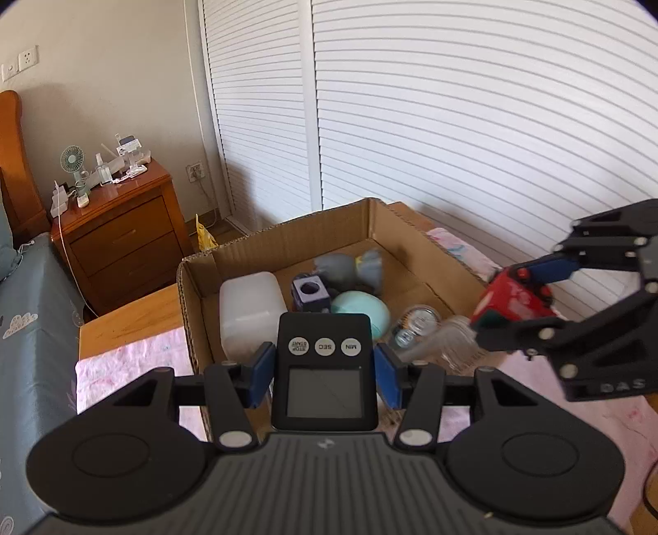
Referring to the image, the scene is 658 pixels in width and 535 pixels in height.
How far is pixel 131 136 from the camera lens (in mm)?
874

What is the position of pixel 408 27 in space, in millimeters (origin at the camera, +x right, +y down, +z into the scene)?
(144, -429, 385)

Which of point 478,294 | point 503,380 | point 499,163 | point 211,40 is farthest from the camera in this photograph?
point 211,40

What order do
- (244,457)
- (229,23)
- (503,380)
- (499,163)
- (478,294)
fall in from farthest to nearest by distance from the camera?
(229,23) > (499,163) > (478,294) > (503,380) > (244,457)

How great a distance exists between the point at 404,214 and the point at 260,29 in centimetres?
72.7

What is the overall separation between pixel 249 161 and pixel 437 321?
3.507ft

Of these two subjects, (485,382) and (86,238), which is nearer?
(485,382)

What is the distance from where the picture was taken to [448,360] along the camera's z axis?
0.21 metres

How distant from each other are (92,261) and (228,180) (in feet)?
2.54

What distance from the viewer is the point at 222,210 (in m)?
1.51

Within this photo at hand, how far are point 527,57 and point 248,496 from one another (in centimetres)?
51.5

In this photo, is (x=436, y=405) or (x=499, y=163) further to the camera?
(x=499, y=163)

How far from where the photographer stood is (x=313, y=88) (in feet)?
2.08

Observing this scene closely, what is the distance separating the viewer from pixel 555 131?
30.8 cm

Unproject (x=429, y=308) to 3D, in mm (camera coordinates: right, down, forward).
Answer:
(105, 33, 296)

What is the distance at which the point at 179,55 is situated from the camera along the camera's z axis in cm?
95.7

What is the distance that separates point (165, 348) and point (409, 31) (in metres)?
0.60

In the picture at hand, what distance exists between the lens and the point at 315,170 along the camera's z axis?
792mm

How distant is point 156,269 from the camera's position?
1.02 meters

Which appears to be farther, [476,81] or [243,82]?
[243,82]

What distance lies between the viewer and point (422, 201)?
22.85 inches

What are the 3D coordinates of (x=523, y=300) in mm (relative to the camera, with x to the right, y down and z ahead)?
(113, 14, 148)

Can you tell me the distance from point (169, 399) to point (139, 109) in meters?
1.39
